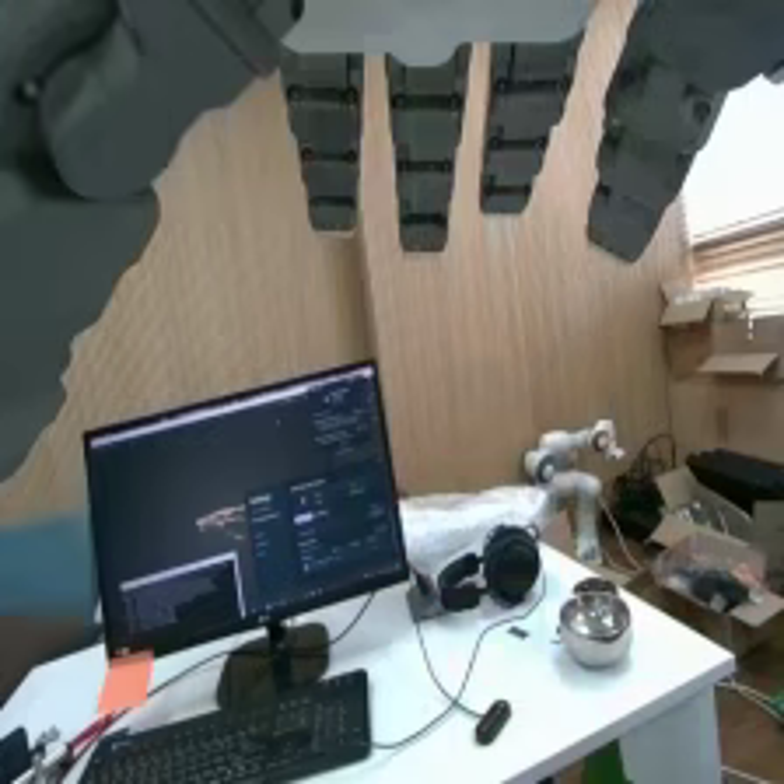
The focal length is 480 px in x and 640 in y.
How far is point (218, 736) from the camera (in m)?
0.730
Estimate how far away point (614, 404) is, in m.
3.180
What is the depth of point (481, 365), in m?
2.703
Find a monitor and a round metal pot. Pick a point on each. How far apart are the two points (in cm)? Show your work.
Monitor: pixel (246, 509), depth ≈ 87.4 cm
Round metal pot: pixel (596, 624), depth ≈ 74.7 cm
Difference in the image plane ≈ 59.8 cm
Depth difference = 87.4 - 74.7 = 12.7 cm
Straight-line distance = √(difference in the image plane² + depth difference²) = √(59.8² + 12.7²) = 61.1 cm
